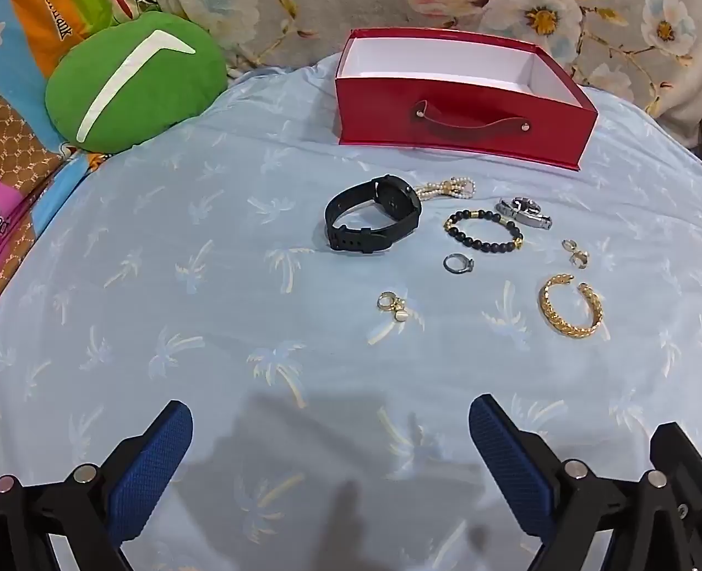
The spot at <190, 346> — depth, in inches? About 9.0 in.
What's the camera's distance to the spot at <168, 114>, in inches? About 19.3 in.
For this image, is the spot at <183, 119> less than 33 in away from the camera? Yes.
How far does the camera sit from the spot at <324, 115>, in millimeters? About 448 mm.
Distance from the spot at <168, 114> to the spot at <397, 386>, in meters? About 0.587 m.
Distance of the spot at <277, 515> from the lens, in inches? About 6.2 in.
